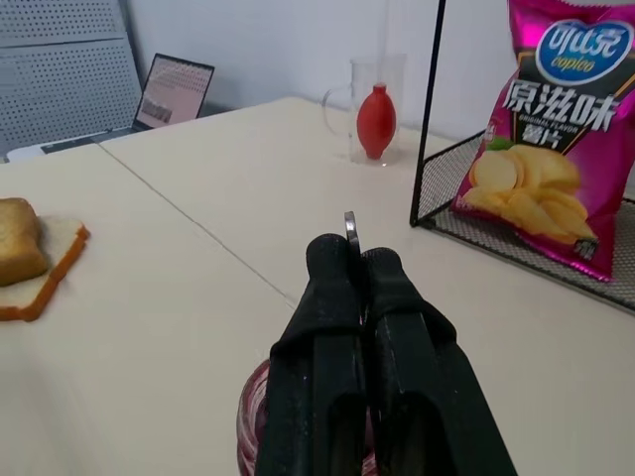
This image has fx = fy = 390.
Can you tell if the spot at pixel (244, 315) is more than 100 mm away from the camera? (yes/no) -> yes
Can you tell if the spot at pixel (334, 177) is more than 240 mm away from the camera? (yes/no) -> yes
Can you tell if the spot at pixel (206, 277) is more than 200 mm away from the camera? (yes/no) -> yes
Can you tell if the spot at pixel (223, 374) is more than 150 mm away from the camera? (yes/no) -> yes
